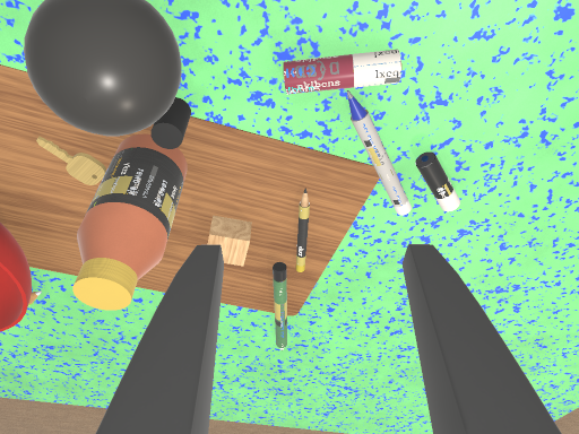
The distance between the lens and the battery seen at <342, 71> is 246 mm.
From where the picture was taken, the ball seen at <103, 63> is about 192 mm away.
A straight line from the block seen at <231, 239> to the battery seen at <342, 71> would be 154 mm long.
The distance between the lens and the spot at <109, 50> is 192 mm.
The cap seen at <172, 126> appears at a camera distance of 258 mm.
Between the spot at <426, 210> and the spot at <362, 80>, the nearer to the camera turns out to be the spot at <362, 80>.
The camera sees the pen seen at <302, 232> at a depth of 352 mm.
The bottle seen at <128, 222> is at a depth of 244 mm.
